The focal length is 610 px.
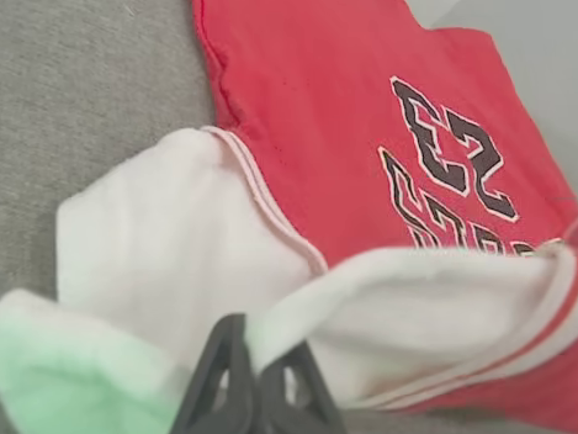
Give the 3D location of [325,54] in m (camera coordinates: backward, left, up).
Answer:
(-0.303, -0.018, 0.081)

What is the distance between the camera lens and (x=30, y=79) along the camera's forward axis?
18.0cm

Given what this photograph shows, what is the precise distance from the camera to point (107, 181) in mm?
170

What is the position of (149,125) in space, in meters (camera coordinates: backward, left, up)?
(-0.200, 0.046, 0.031)

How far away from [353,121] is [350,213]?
0.200 feet

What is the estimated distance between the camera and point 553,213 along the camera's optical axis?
1.263 ft

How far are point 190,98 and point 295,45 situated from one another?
87 mm

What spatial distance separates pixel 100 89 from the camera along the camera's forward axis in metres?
0.195

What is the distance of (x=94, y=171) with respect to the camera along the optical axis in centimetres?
17.8

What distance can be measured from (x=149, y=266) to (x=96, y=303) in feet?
0.058

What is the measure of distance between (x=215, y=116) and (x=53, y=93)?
0.198ft

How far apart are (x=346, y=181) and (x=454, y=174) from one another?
0.097m

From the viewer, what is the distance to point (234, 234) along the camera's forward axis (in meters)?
0.180

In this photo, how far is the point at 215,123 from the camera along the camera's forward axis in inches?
8.72

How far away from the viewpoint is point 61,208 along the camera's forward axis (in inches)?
6.37

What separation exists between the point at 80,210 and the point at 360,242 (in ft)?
0.368

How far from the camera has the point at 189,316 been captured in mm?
159

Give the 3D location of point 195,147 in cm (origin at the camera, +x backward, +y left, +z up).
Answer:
(-18.8, 2.9, 2.2)
